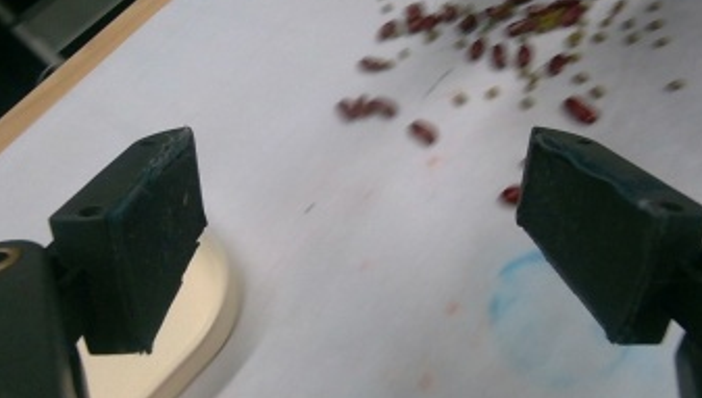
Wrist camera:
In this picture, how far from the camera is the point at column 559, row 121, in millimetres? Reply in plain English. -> The distance from the camera to the point at column 559, row 121 is 208 mm.
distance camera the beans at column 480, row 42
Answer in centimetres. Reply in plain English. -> The range from the camera to the beans at column 480, row 42 is 24.8 cm.
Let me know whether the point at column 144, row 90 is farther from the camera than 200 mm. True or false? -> true
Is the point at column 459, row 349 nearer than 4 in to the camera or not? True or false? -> false
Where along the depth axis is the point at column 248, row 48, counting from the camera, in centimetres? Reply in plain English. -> In this image, the depth of the point at column 248, row 48 is roughly 31.8 cm.
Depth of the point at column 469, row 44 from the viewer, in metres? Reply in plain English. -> From where the picture was taken, the point at column 469, row 44 is about 0.252 m away.
